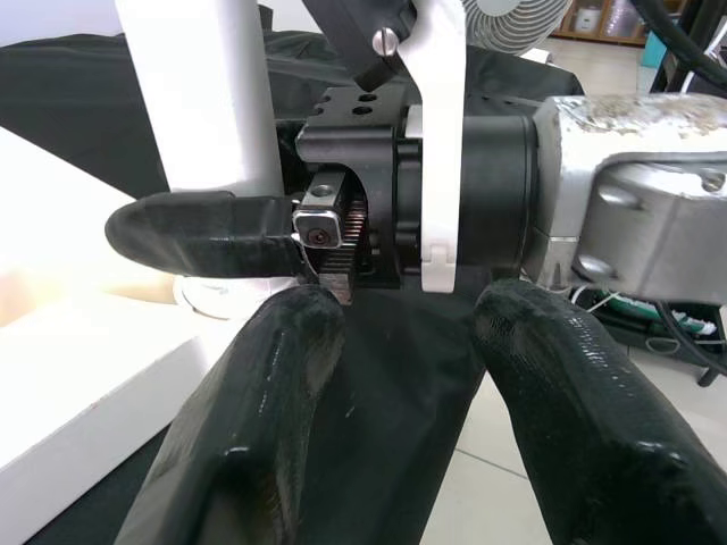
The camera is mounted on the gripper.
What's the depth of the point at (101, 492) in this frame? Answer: Roughly 6.1 in
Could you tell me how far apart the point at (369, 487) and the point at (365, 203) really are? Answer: Roughly 4.1 in
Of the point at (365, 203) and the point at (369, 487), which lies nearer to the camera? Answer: The point at (365, 203)
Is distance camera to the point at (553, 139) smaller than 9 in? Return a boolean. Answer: True
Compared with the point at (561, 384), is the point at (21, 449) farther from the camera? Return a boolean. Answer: True
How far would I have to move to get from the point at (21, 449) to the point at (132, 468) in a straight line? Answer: Roughly 1.4 in
